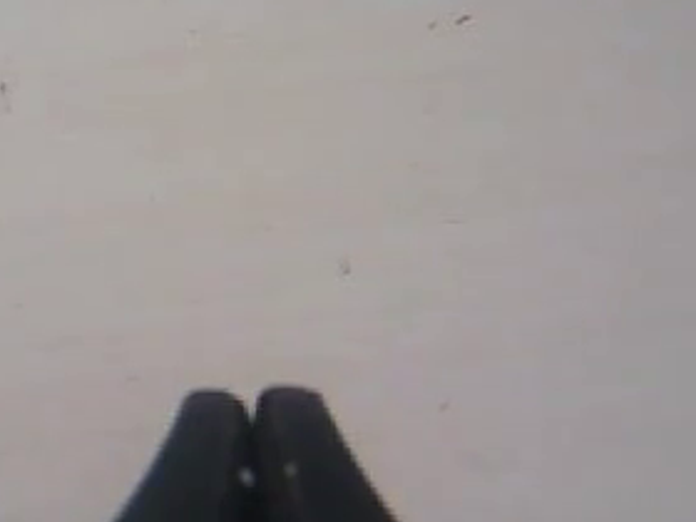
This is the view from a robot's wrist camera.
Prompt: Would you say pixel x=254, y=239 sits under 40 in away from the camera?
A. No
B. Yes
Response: B

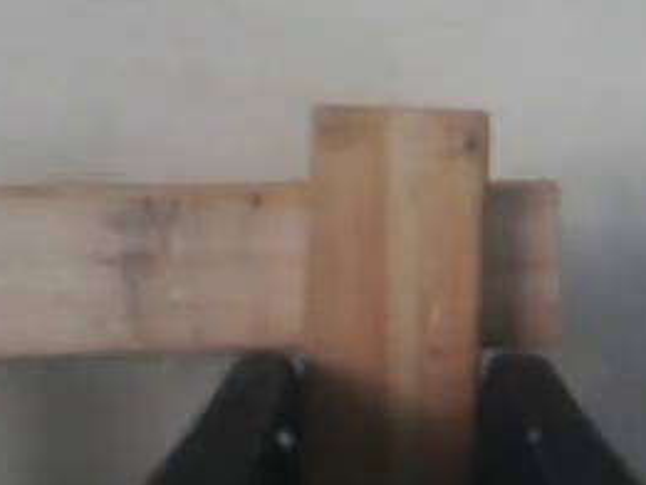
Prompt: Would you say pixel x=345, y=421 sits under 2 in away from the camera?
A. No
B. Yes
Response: A

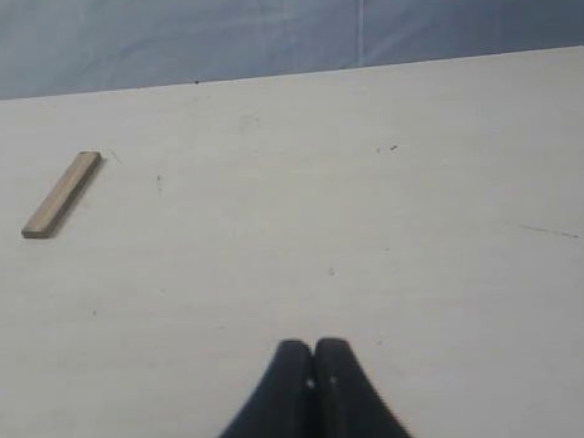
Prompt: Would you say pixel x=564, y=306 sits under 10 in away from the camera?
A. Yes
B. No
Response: B

